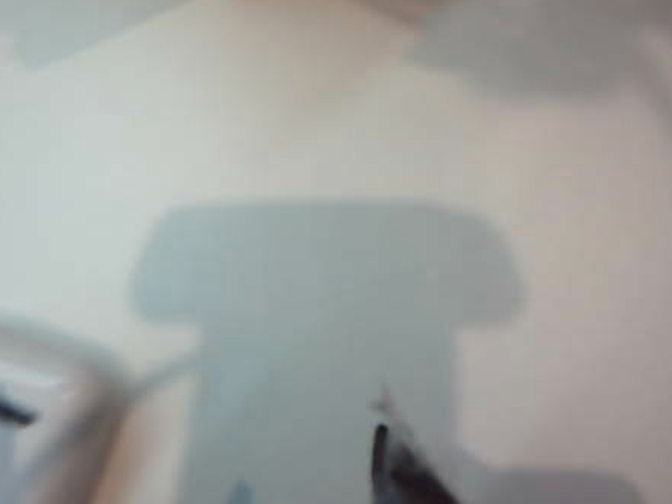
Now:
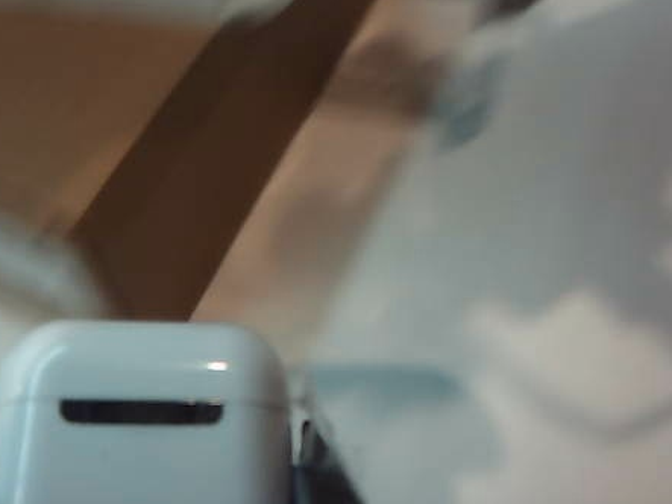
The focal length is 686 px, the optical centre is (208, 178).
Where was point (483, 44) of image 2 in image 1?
out of view
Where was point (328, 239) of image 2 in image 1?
out of view
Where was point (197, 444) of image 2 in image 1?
moved
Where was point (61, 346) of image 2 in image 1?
moved
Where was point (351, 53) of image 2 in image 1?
out of view
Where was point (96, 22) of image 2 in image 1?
out of view
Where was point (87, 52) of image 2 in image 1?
out of view
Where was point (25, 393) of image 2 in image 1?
moved
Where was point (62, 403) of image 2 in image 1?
moved
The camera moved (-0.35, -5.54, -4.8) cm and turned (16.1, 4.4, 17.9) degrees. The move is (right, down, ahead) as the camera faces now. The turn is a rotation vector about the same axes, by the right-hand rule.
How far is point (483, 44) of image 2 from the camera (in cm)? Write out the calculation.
Match in image 1: out of view, so can't triangulate
Depth ~ 30.8 cm
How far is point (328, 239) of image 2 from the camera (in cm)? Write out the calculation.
Match in image 1: out of view, so can't triangulate
Depth ~ 26.6 cm
